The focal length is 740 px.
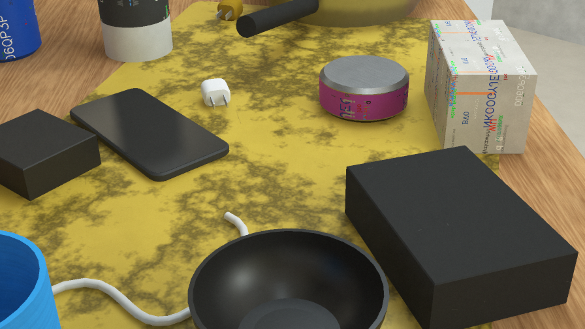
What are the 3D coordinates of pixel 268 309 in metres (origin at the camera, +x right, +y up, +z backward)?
(-0.015, -0.091, -0.461)

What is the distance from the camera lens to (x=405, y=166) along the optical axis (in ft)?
1.747

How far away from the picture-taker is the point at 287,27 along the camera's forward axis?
35.14 inches

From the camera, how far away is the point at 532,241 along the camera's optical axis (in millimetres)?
455

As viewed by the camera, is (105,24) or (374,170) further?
(105,24)

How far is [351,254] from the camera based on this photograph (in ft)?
1.504

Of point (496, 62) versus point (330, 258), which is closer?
point (330, 258)

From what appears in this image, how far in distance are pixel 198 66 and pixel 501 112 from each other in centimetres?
33.8

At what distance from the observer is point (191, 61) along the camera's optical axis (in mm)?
808

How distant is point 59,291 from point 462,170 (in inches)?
11.38

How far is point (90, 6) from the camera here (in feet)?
3.184

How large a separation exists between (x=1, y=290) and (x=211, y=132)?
30.2 centimetres

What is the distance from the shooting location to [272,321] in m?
0.452

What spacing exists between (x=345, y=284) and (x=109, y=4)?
45.9 cm

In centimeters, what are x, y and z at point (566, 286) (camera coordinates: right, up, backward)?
(17.1, -7.6, -45.9)

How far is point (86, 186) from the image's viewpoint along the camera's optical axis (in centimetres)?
59.3

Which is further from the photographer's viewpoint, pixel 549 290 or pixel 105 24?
pixel 105 24
